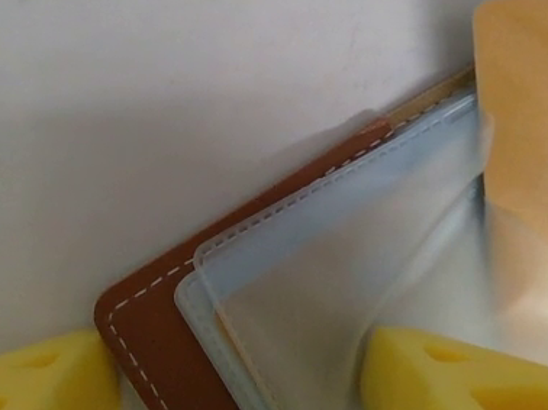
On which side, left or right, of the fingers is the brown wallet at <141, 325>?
Left, judging by the image.
